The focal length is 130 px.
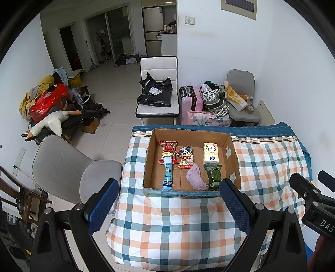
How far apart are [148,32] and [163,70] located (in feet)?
9.535

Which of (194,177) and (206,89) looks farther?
(206,89)

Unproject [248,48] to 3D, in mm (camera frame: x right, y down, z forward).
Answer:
(871, -1015, 910)

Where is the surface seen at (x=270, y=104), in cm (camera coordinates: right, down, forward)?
(110.1, -41.0, 101.3)

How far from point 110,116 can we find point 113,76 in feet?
5.456

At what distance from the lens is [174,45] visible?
197.7 cm

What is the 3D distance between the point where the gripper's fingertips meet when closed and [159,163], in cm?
43.5

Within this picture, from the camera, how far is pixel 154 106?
1285 mm

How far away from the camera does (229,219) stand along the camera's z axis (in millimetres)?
405

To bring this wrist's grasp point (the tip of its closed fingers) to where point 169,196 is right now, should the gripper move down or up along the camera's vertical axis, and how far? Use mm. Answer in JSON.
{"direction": "down", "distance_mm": 170}

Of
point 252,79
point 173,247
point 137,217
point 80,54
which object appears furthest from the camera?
point 80,54

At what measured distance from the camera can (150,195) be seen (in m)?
0.472

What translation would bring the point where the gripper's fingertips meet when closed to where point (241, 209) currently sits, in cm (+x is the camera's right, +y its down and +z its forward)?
(5.1, 1.2, -6.1)

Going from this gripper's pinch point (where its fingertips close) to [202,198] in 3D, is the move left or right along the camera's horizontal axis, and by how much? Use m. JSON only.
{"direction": "right", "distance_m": 0.131}

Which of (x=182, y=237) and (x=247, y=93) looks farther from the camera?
(x=247, y=93)

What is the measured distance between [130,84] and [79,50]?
2.981 metres

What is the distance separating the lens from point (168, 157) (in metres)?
0.531

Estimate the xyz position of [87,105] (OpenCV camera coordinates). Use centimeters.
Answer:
(-126.6, -58.0, 168.0)

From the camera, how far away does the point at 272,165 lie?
1.733ft

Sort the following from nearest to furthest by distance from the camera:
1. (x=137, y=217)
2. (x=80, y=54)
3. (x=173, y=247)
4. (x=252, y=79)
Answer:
(x=173, y=247), (x=137, y=217), (x=252, y=79), (x=80, y=54)

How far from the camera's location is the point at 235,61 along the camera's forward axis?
3.586ft

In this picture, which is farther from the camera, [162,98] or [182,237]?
[162,98]

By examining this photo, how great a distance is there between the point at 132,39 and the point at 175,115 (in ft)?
11.723

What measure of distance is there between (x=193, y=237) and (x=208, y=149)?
37.3 cm

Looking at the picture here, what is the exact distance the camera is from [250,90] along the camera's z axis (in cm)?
126.4

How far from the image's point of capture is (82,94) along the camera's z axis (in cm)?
172.3

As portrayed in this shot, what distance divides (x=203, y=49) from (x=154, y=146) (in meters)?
1.184
